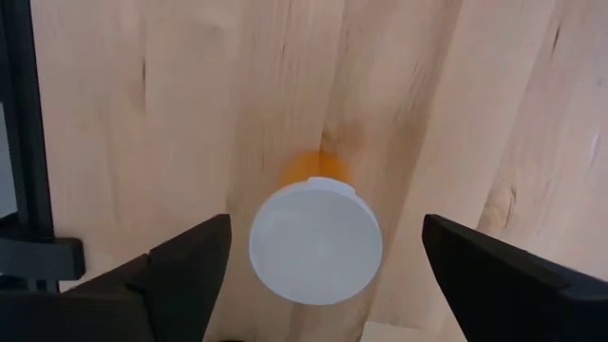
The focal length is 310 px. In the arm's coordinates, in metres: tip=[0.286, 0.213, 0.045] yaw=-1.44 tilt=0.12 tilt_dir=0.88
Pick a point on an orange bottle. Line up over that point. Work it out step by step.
Orange bottle: pixel (315, 237)
Where the gripper would land: (331, 224)
Offset right in the image: about -0.005 m
Offset up in the image: about 0.000 m
Image right, in the arm's axes = (cos(yaw), sin(yaw)) = (cos(-1.44), sin(-1.44)) = (0.130, -0.991)
Image up, in the arm's axes = (-sin(yaw), cos(yaw)) = (0.991, 0.130)
Move = offset right * image right + offset up * image up = -0.005 * (0.130, -0.991) + 0.000 * (0.991, 0.130) = (-0.001, 0.005) m
New position = tip + move = (0.286, 0.213) + (-0.001, 0.005) = (0.285, 0.218) m
Length of the move = sqrt((-0.001)^2 + 0.005^2) = 0.005 m
Lined up already (within 0.02 m)? 0.005 < 0.02, so yes
